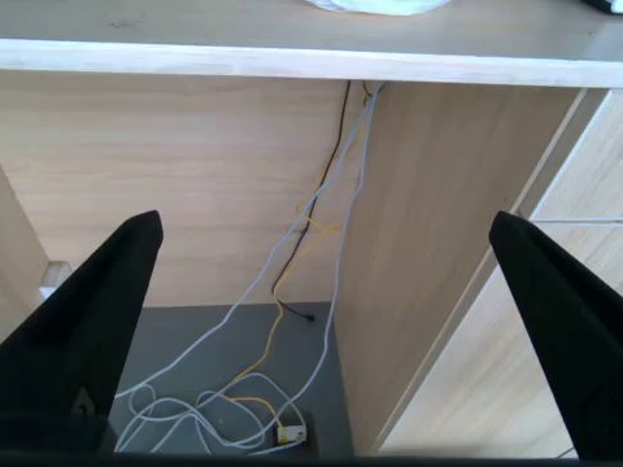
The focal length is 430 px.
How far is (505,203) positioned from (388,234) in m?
0.326

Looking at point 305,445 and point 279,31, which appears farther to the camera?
point 305,445

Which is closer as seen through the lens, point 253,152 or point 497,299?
point 497,299

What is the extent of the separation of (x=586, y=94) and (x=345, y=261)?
2.414ft

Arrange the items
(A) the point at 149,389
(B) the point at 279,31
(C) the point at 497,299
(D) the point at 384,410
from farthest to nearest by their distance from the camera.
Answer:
(A) the point at 149,389 → (D) the point at 384,410 → (C) the point at 497,299 → (B) the point at 279,31

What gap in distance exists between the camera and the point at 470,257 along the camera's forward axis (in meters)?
0.497

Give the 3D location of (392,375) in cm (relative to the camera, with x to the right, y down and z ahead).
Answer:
(13.7, 24.8, 74.6)

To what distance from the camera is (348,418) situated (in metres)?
1.055

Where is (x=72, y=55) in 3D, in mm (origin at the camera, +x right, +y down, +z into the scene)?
(-153, -113, 268)

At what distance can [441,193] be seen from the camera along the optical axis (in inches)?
21.82

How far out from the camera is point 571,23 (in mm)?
347

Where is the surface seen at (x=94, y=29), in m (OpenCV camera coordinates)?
(-0.141, -0.132, 0.275)

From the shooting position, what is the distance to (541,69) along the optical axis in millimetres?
312

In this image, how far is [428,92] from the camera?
1.913ft

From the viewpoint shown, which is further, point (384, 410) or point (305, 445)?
point (305, 445)

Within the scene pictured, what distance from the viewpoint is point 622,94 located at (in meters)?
0.333

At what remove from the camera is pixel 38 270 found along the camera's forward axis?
3.136 feet

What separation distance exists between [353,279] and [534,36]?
704 millimetres

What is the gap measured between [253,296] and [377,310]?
18.91 inches

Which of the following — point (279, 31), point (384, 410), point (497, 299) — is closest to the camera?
point (279, 31)

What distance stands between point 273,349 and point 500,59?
96.6 cm

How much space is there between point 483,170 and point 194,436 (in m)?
0.894

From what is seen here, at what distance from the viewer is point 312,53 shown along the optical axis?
0.934 ft
